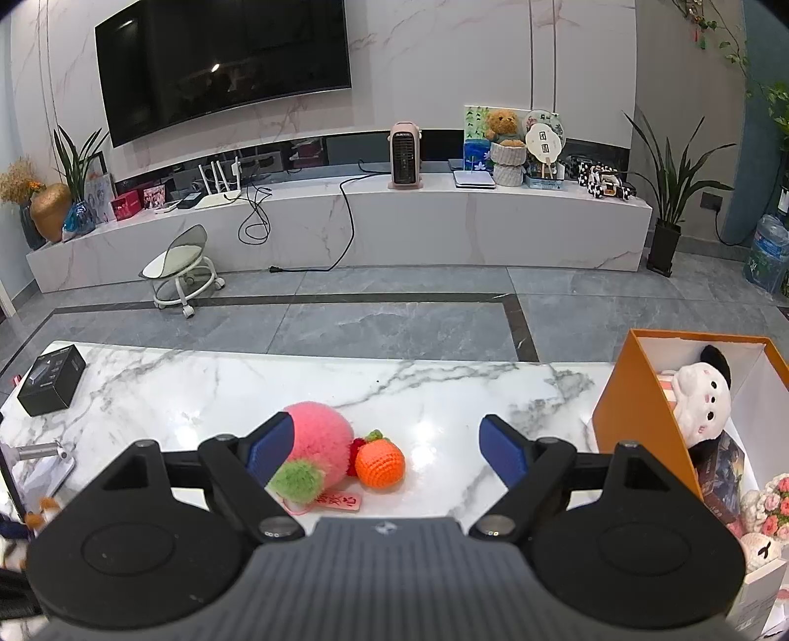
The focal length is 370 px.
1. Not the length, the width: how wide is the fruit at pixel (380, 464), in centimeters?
It's about 4.2 cm across.
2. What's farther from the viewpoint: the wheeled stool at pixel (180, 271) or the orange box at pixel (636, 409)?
The wheeled stool sits farther back.
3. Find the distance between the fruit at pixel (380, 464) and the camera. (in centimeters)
28.6 cm.
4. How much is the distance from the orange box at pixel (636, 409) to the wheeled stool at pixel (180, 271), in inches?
They're about 55.0 in apart.
